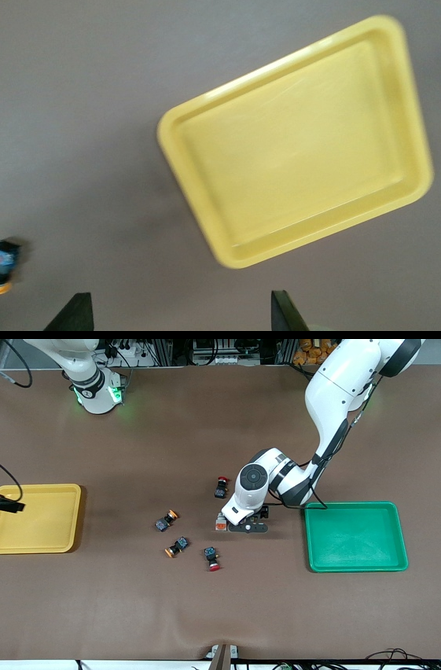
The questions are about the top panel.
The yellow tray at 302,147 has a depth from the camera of 44.2 cm.
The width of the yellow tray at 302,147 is 34.0 cm.
